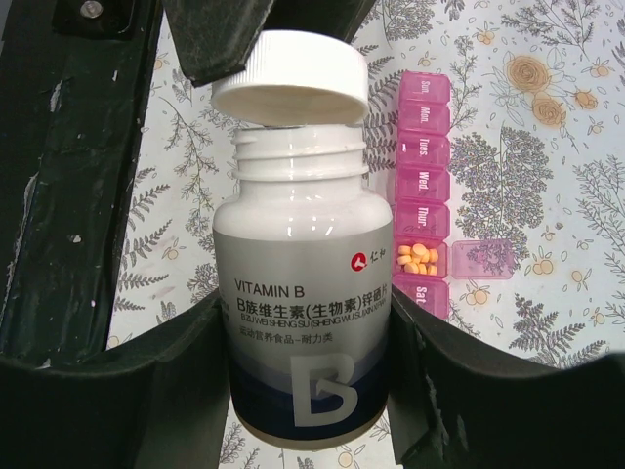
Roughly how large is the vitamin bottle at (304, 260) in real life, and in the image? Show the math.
Real size ~ 8.4 cm
Edge pixels: (295, 125), (317, 448)
Apparent size = sqrt((317 - 295)**2 + (448 - 125)**2) = 324 px
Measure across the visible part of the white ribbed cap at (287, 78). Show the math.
Real size ~ 3.2 cm
Edge pixels: (228, 78), (367, 78)
Apparent size = 367 - 228 = 139 px
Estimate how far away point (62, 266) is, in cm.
28.3
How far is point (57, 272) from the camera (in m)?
0.282
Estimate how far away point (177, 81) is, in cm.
32.9
